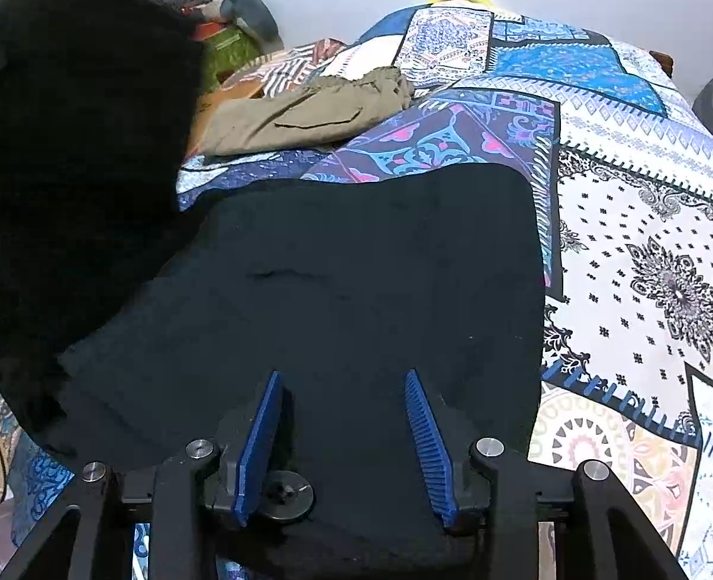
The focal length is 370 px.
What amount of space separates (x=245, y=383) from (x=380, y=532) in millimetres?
74

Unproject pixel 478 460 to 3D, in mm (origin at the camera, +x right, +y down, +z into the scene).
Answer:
(27, 37, 71)

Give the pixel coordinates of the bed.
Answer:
[677, 283]

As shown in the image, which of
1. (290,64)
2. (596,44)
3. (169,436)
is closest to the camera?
(169,436)

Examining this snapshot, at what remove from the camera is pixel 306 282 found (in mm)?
163

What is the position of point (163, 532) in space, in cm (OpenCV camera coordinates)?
(-3.4, 4.3, 4.8)

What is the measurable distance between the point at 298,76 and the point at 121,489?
1.095 m

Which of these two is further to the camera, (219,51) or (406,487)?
(219,51)

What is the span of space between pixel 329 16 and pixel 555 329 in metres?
1.772

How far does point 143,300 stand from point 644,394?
25.2 centimetres

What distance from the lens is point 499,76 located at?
35.3 centimetres

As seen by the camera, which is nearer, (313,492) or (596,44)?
(313,492)

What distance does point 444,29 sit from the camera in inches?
21.93

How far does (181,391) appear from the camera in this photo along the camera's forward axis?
0.428 feet

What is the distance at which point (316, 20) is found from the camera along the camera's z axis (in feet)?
4.532

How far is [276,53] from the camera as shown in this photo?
105.0 cm

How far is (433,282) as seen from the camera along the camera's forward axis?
153mm

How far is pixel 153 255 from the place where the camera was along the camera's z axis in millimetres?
184
